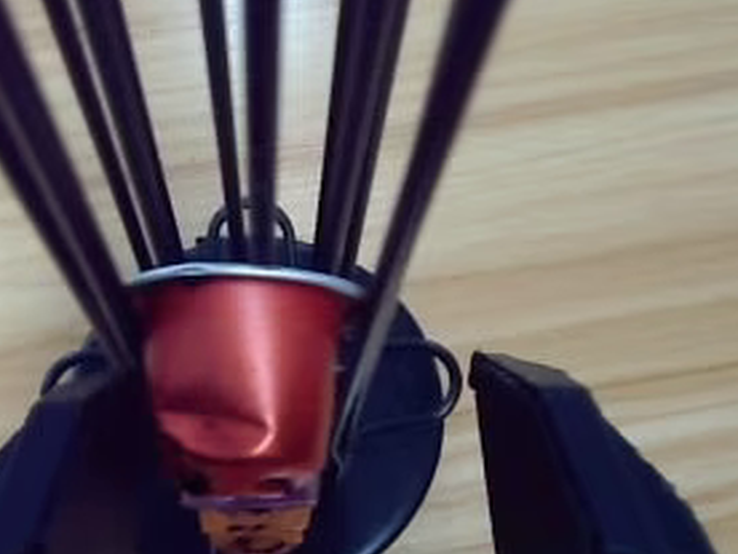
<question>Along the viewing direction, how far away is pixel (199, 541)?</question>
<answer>20.9 centimeters</answer>
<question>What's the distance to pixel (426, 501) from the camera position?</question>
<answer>22.9 centimeters</answer>
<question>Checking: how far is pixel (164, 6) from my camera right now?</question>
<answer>29.2 centimeters</answer>
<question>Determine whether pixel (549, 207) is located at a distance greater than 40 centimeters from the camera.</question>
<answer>No</answer>
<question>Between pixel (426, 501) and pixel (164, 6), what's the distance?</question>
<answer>19.3 centimeters</answer>
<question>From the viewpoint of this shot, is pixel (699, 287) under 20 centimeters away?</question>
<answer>No</answer>
